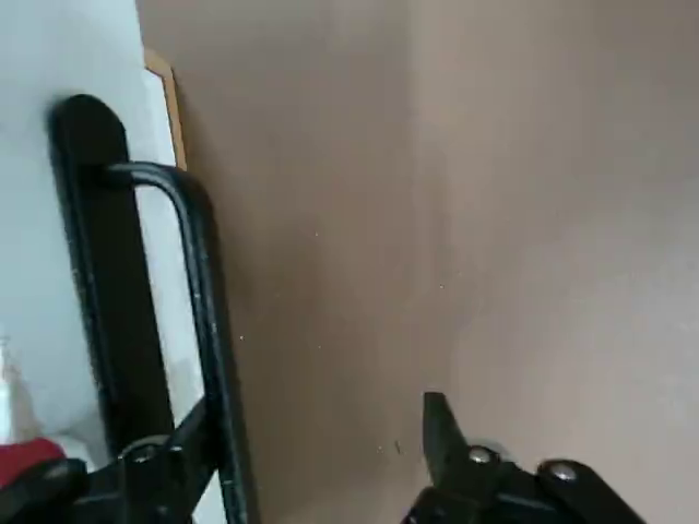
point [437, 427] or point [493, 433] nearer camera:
Point [437, 427]
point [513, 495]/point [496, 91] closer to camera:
Point [513, 495]
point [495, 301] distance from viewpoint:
270 mm
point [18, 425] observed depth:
104 mm
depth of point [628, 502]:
278 mm
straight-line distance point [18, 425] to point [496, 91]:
267 mm
